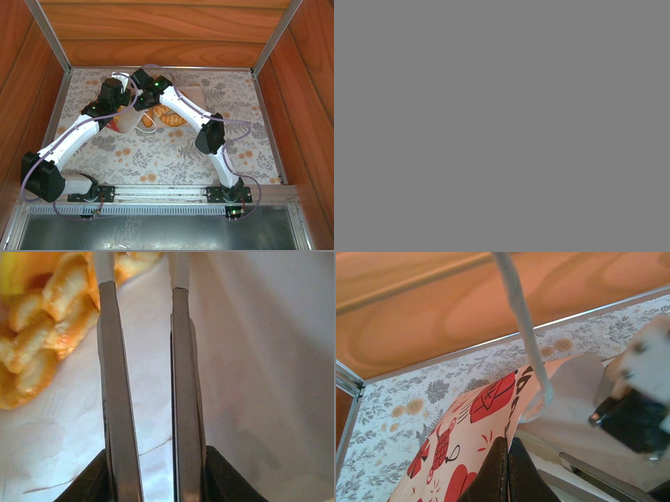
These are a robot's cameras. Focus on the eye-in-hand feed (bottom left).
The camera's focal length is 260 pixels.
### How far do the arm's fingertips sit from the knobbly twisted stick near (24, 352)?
230 millimeters.

